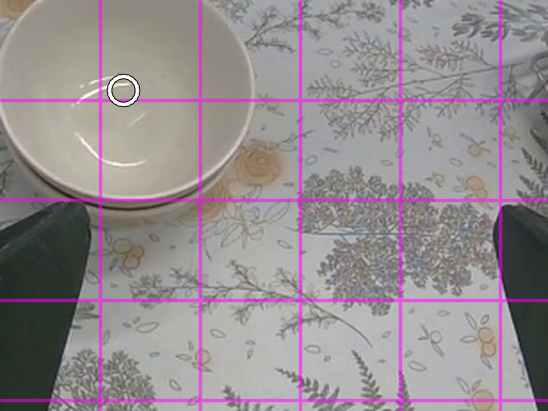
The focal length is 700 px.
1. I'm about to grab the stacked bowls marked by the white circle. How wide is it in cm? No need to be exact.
12 centimetres
